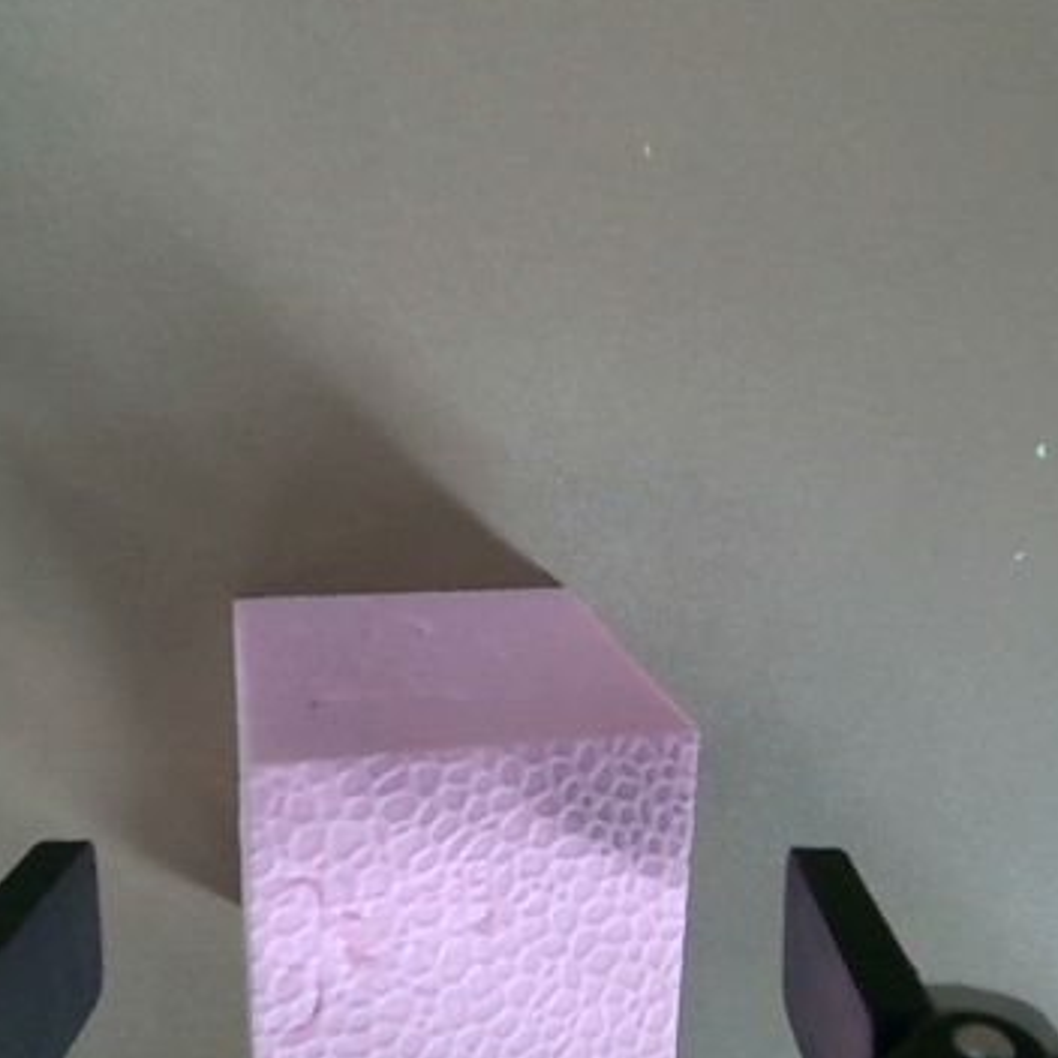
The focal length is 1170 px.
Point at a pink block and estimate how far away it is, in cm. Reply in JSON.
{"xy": [467, 773], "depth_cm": 14.5}
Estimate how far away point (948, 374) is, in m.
0.221
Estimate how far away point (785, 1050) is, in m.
0.248
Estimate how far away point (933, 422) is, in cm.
22.3
